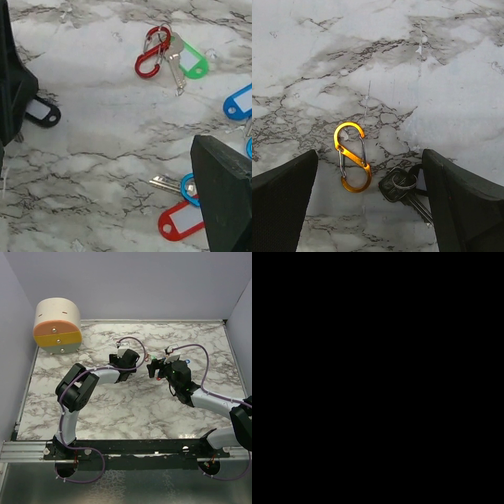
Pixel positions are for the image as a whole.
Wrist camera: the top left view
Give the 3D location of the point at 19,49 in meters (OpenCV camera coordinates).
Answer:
(-0.101, -0.073, 0.340)

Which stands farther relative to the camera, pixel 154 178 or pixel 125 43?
pixel 125 43

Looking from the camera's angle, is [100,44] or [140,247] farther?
[100,44]

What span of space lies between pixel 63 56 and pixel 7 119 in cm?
10.9

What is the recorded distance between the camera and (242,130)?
0.286 metres

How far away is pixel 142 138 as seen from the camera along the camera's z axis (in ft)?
0.962

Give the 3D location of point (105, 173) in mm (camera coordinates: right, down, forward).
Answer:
(-16, 37, 286)

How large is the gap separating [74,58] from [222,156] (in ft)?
0.774

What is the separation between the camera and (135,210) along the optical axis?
0.274m

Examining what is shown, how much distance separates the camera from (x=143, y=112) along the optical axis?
0.301 m

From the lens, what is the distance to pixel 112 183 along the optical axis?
0.928 feet

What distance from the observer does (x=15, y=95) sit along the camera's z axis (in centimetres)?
26.8

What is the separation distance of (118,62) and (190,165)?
0.360 feet

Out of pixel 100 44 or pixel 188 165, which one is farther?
pixel 100 44

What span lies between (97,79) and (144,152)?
3.09 inches

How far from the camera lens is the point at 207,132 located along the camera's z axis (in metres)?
0.289

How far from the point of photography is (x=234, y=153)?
12.2cm
